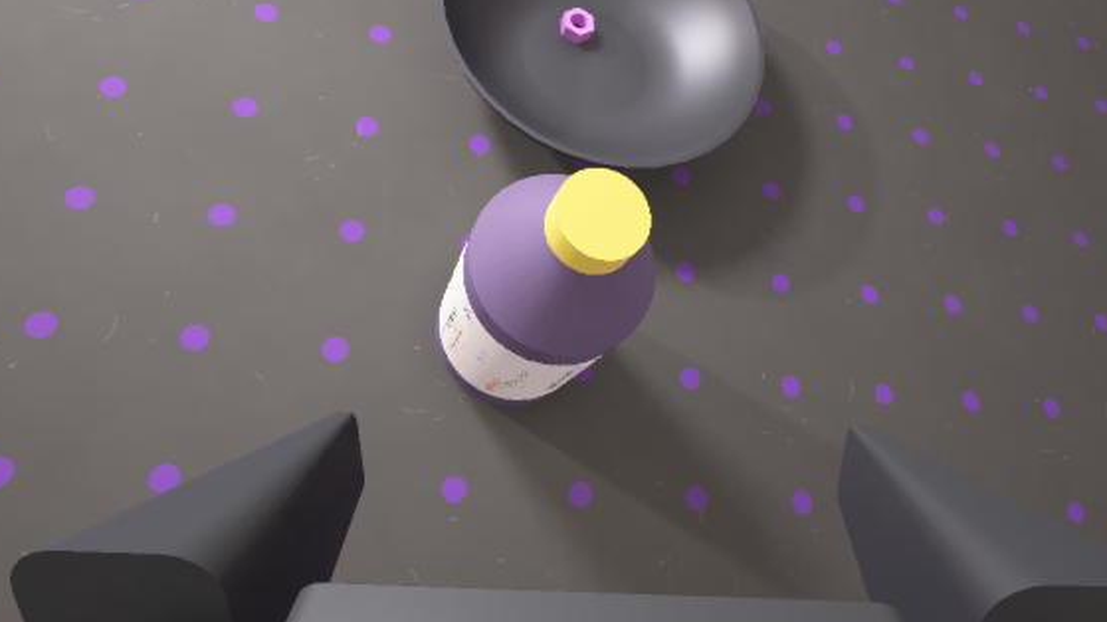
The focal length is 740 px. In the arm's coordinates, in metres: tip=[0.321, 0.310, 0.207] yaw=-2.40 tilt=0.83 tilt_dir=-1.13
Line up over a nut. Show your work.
Nut: pixel (581, 20)
Spot straight below the gripper: (446, 507)
Offset right in the image ≈ 0.050 m
Offset up in the image ≈ 0.258 m
Image right, in the arm's axes = (cos(yaw), sin(yaw)) = (cos(-2.40), sin(-2.40)) = (-0.737, -0.675)
Image up, in the arm's axes = (-sin(yaw), cos(yaw)) = (0.675, -0.737)
Move = offset right × image right + offset up × image up = 0.050 × (-0.737, -0.675) + 0.258 × (0.675, -0.737) = (0.137, -0.224) m
Target = tip + move = (0.321, 0.310) + (0.137, -0.224) = (0.458, 0.086) m
Length of the move = √(0.137² + (-0.224)²) = 0.263 m
Lined up to begin with (within 0.02 m)? 0.263 ≥ 0.02, so no
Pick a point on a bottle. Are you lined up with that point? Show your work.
Bottle: pixel (547, 284)
Spot straight below the gripper: (446, 507)
Offset right in the image ≈ 0.011 m
Offset up in the image ≈ 0.062 m
Image right, in the arm's axes = (cos(yaw), sin(yaw)) = (cos(-2.40), sin(-2.40)) = (-0.737, -0.675)
Image up, in the arm's axes = (-sin(yaw), cos(yaw)) = (0.675, -0.737)
Move = offset right × image right + offset up × image up = 0.011 × (-0.737, -0.675) + 0.062 × (0.675, -0.737) = (0.034, -0.053) m
Target = tip + move = (0.321, 0.310) + (0.034, -0.053) = (0.355, 0.257) m
Length of the move = √(0.034² + (-0.053)²) = 0.063 m
Lined up (within 0.02 m)? 0.063 ≥ 0.02, so no
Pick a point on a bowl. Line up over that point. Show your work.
Bowl: pixel (640, 2)
Spot straight below the gripper: (446, 507)
Offset right in the image ≈ 0.085 m
Offset up in the image ≈ 0.280 m
Image right, in the arm's axes = (cos(yaw), sin(yaw)) = (cos(-2.40), sin(-2.40)) = (-0.737, -0.675)
Image up, in the arm's axes = (-sin(yaw), cos(yaw)) = (0.675, -0.737)
Move = offset right × image right + offset up × image up = 0.085 × (-0.737, -0.675) + 0.280 × (0.675, -0.737) = (0.126, -0.264) m
Target = tip + move = (0.321, 0.310) + (0.126, -0.264) = (0.447, 0.046) m
Length of the move = √(0.126² + (-0.264)²) = 0.293 m
Lined up to begin with (within 0.02 m)? 0.293 ≥ 0.02, so no
